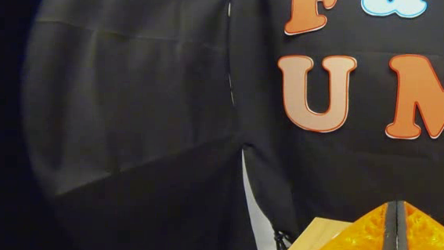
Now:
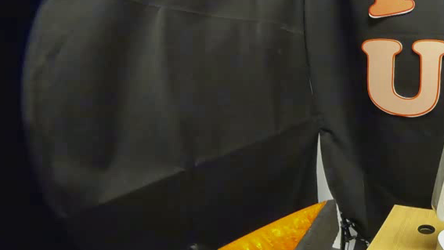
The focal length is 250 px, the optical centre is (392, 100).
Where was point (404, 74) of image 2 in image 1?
[316, 90]
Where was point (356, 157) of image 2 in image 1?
[278, 171]
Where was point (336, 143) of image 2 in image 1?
[259, 157]
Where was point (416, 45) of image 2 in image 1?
[326, 62]
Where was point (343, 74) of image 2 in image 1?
[261, 90]
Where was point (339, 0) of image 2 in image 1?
[261, 17]
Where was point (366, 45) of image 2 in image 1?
[282, 62]
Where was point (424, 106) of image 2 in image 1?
[334, 121]
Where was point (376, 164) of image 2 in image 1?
[296, 178]
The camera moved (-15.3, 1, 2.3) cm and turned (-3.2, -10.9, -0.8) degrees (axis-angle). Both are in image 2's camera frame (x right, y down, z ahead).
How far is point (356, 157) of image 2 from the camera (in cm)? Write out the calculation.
Match in image 1: (278, 171)
Lens distortion: too large to triangulate
Estimated depth ≈ 104.8 cm
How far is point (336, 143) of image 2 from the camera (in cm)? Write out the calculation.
Match in image 1: (259, 157)
Lens distortion: too large to triangulate
Estimated depth ≈ 102.9 cm
